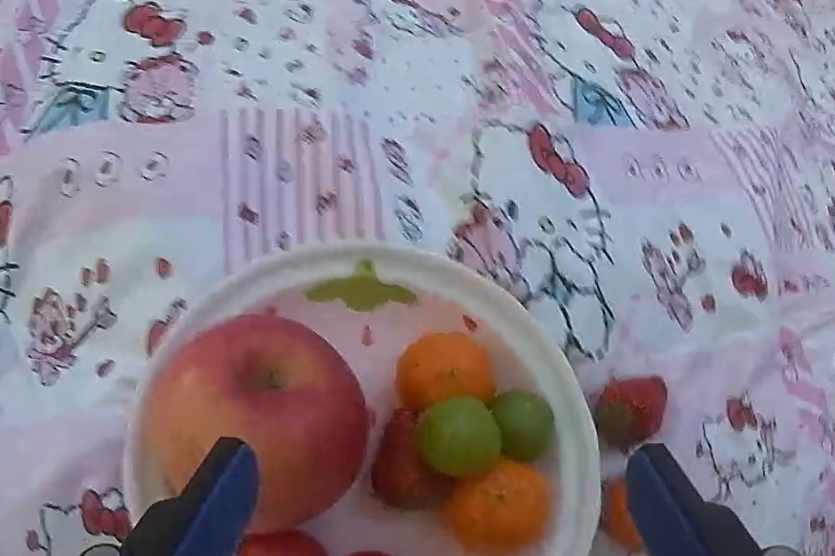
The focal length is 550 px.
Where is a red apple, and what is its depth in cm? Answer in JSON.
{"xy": [258, 417], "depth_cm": 15.9}
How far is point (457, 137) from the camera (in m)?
0.29
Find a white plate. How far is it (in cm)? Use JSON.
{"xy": [551, 354], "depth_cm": 25.0}
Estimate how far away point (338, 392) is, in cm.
18.0
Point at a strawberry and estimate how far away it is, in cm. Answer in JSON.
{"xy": [400, 474], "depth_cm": 20.7}
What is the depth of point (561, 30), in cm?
35.2
